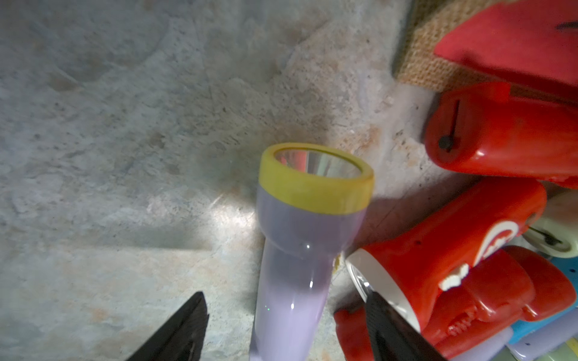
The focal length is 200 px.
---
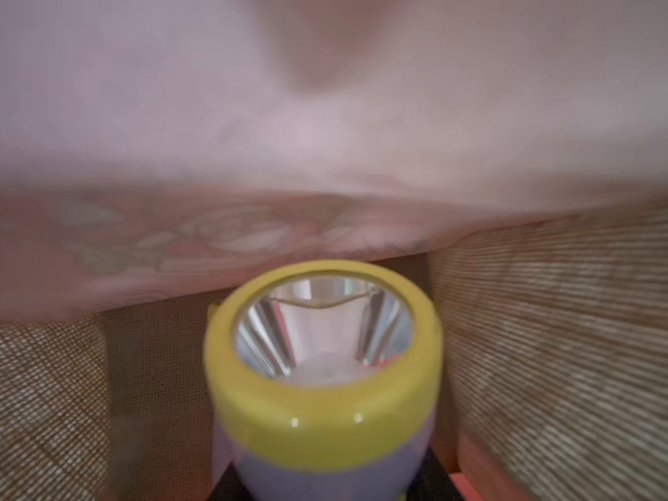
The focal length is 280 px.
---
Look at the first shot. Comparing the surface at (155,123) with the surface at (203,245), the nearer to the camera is the surface at (155,123).
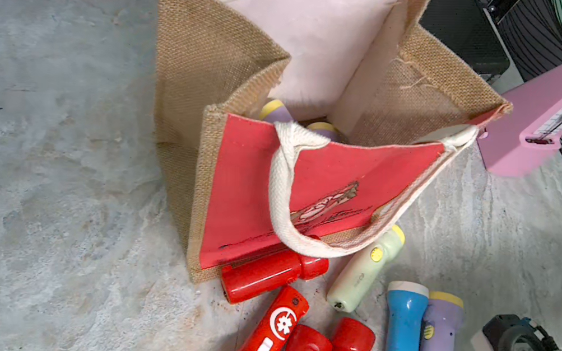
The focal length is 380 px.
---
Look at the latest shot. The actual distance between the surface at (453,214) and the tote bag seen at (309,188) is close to 35.2 cm.
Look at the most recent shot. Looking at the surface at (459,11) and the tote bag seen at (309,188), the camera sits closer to the tote bag seen at (309,188).
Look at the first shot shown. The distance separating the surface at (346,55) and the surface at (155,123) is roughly 8.7 cm.
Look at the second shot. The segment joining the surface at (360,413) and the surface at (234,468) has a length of 3.5 cm.
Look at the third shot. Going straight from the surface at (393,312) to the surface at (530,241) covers 29.5 cm.
